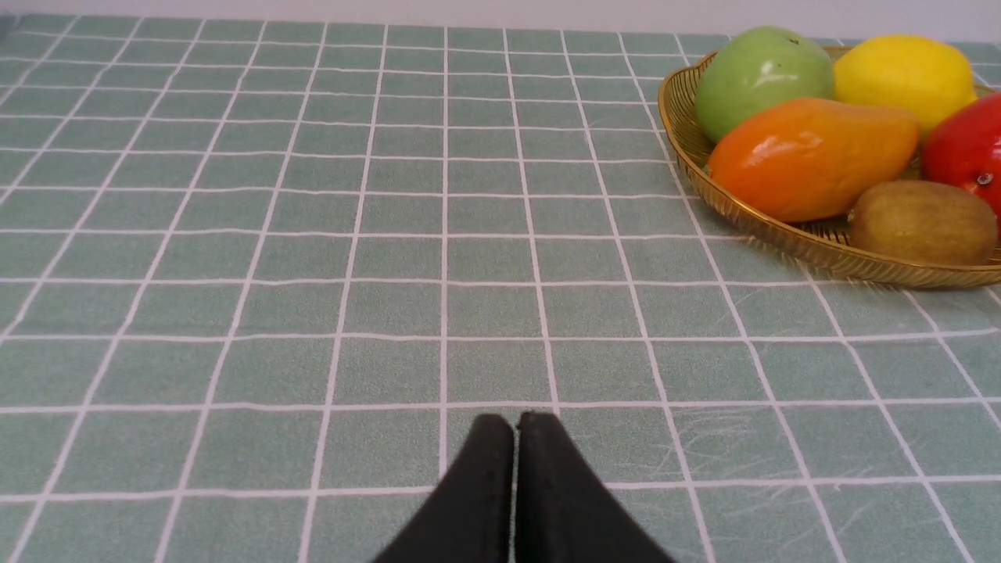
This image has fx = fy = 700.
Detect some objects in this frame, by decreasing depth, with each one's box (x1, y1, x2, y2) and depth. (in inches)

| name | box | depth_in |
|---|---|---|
| yellow fruit | [834, 35, 977, 136] | 17.2 |
| green fruit | [695, 26, 835, 143] | 16.4 |
| red fruit | [921, 92, 1001, 228] | 15.2 |
| orange papaya | [706, 98, 920, 223] | 14.3 |
| brown kiwi fruit | [848, 180, 999, 266] | 14.1 |
| golden woven basket | [658, 52, 1001, 289] | 13.6 |

